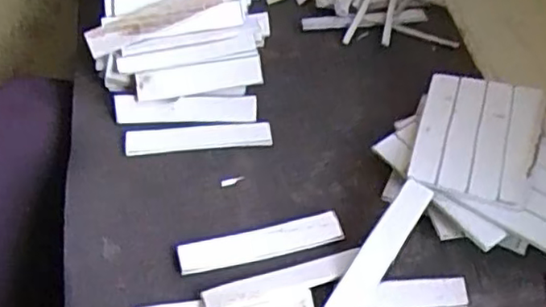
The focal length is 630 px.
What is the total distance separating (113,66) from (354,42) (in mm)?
208

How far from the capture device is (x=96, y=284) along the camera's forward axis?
0.40 meters

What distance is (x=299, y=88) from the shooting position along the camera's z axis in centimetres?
51.2

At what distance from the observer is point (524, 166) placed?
0.42 m

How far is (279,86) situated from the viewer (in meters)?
0.51

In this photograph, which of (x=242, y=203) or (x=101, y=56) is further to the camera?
(x=101, y=56)

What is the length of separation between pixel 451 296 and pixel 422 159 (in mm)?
92

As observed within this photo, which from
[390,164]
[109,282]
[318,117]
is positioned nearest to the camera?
[109,282]

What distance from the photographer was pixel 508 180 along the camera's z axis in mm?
411

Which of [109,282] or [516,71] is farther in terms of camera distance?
[516,71]

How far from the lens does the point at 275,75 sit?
524 millimetres

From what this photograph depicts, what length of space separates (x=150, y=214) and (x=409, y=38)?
279mm

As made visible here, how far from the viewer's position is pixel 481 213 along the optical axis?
402mm

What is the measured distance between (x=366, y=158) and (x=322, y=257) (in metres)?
0.09

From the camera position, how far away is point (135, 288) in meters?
0.40

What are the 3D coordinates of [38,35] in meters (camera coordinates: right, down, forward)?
(-0.279, -0.141, 0.751)

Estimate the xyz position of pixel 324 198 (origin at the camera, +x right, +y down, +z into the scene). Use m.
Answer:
(0.036, 0.031, 0.440)

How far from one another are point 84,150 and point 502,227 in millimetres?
299

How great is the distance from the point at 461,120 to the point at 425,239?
3.60 inches

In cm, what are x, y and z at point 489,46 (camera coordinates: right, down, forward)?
(19.2, -9.5, 54.9)

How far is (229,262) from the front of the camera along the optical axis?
40.8 cm

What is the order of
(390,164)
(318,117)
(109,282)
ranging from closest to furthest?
(109,282) → (390,164) → (318,117)

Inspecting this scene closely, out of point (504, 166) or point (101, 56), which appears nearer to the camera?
point (504, 166)
